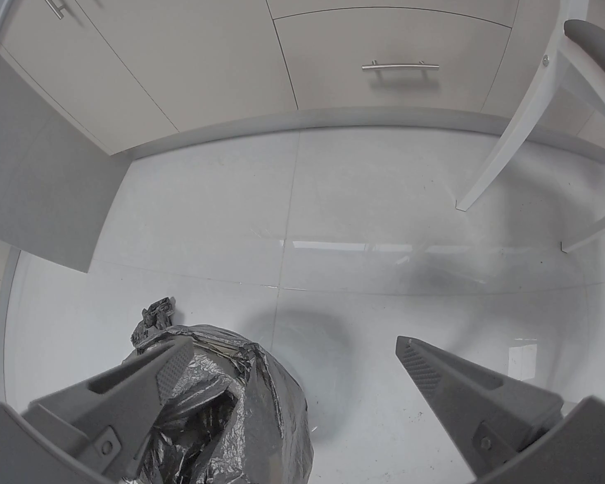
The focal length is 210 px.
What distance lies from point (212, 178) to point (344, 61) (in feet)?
1.537

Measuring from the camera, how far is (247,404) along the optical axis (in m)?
0.156

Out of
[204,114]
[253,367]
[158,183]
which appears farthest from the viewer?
[158,183]

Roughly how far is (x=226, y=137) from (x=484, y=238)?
2.602 ft

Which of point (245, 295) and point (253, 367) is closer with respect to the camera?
point (253, 367)

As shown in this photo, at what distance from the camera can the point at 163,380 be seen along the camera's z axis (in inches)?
2.47

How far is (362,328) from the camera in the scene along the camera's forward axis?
393 mm

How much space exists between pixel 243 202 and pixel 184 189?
0.235 meters

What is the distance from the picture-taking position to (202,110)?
475 millimetres

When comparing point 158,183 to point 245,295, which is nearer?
point 245,295

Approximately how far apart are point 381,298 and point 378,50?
48.4 centimetres

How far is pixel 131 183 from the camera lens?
0.690 meters

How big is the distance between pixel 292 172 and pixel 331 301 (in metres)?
0.337

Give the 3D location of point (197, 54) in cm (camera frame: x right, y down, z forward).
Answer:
(-21.7, -39.5, 32.5)

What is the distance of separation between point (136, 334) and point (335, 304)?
17.46 inches

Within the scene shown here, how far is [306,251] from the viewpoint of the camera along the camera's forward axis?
1.532 feet

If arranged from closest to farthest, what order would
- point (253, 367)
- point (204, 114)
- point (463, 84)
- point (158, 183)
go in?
point (253, 367), point (463, 84), point (204, 114), point (158, 183)

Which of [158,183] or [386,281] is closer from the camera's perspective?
[386,281]

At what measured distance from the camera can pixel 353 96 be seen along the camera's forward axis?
421 millimetres

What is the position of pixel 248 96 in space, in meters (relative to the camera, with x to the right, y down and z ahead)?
(-0.126, -0.348, 0.438)

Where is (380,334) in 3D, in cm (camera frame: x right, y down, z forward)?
(15.1, 17.7, 38.3)

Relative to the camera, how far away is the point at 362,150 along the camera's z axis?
21.00 inches

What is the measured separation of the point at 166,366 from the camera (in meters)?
0.064
